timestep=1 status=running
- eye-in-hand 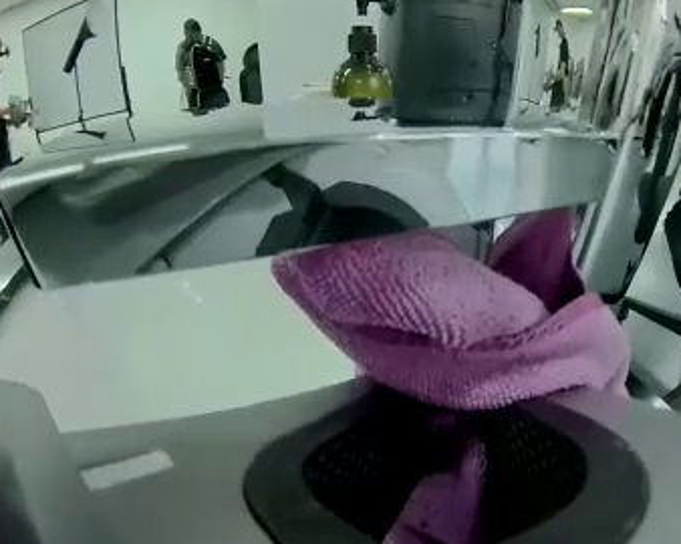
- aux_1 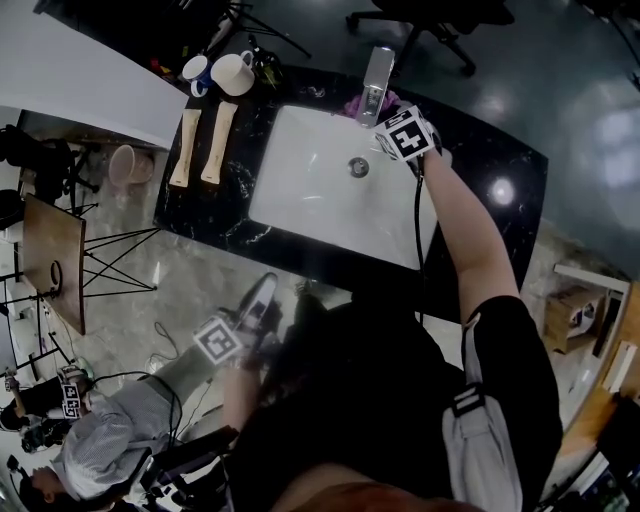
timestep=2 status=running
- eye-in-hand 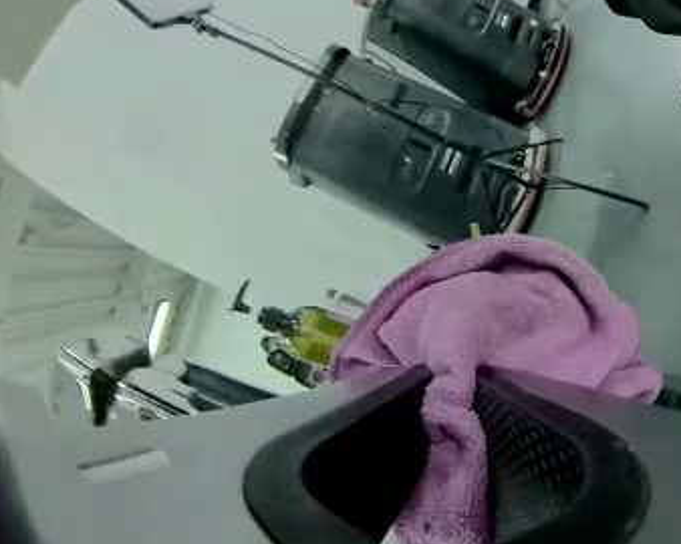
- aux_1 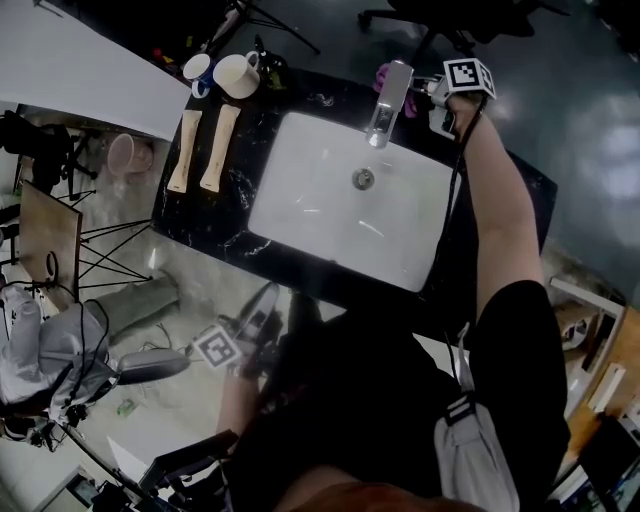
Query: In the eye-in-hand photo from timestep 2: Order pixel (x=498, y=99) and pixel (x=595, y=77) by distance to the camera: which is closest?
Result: Pixel (x=595, y=77).
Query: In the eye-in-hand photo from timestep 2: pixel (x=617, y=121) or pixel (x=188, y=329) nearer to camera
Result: Pretty sure it's pixel (x=617, y=121).
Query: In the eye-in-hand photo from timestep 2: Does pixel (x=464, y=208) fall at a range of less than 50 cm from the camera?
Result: no
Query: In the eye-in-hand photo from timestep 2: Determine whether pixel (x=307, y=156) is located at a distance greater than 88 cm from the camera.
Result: yes
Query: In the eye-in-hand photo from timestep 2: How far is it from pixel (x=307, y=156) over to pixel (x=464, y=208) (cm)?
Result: Estimated: 61.8 cm.
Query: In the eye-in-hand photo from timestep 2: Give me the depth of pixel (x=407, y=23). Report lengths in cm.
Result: I'd say 112.5 cm.
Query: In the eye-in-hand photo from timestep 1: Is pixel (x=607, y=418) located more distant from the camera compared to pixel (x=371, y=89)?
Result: no
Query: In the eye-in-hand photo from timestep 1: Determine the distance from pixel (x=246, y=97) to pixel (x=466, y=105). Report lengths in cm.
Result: The distance is about 142.6 cm.
